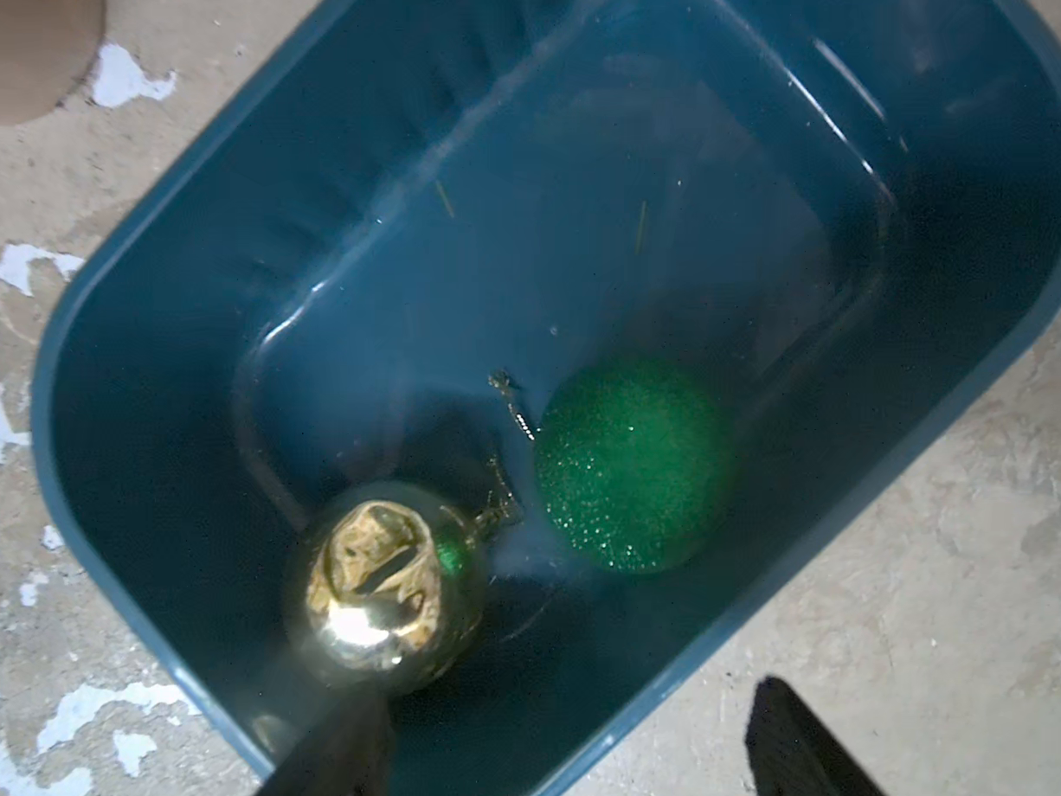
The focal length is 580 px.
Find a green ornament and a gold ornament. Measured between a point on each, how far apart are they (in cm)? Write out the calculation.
Green ornament: pixel (633, 465), depth: about 14.7 cm
Gold ornament: pixel (384, 587), depth: about 15.3 cm
Gap in the image plane: about 7.1 cm
Depth gap = 15.3 - 14.7 = 0.6 cm
Total distance = sqrt(gap in the image plane^2 + depth gap^2) = sqrt(7.1^2 + 0.6^2) = 7.1 cm
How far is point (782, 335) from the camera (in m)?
0.194
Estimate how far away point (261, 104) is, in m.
0.136
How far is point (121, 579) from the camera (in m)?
0.142
